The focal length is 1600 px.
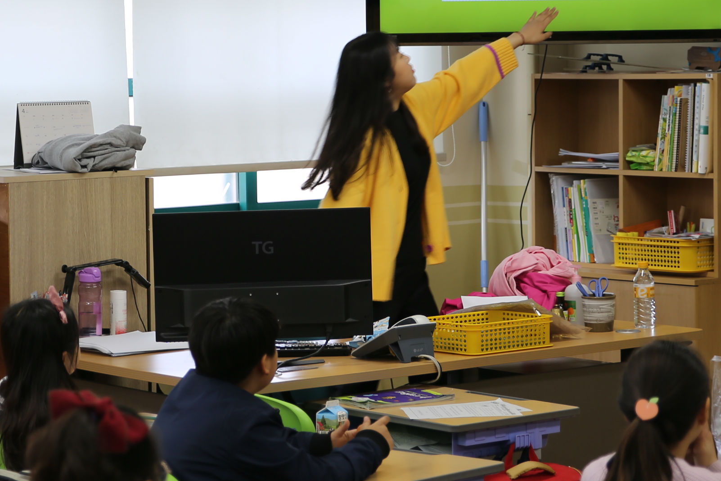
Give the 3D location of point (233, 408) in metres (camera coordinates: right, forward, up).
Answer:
(-0.26, 3.33, -0.35)

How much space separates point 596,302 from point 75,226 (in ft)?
6.02

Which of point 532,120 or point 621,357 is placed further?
point 532,120

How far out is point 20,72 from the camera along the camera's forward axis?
6.26 m

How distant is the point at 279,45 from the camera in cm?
700

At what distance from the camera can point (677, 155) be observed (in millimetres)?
6624

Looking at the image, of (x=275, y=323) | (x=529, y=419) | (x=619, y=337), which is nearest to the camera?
(x=275, y=323)

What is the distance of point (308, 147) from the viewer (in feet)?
23.4

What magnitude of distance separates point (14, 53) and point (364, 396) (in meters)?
2.61

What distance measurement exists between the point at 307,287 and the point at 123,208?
128 centimetres

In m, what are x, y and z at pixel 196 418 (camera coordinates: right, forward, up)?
(-0.34, 3.34, -0.37)

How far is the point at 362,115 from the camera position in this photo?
5.03 m

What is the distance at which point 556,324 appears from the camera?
499cm

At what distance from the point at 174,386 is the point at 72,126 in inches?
82.4

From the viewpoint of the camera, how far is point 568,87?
23.7ft

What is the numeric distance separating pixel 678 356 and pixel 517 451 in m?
1.48

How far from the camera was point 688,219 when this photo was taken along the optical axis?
681 cm

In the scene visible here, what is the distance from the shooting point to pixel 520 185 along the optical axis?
296 inches

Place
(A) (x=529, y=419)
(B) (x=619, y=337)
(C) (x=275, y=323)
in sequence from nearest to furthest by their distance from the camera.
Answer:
(C) (x=275, y=323) → (A) (x=529, y=419) → (B) (x=619, y=337)

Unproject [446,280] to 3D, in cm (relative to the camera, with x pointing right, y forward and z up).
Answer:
(41, 760, -19)

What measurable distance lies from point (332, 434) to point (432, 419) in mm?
513

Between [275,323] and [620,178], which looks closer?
[275,323]

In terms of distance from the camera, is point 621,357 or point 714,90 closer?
point 621,357
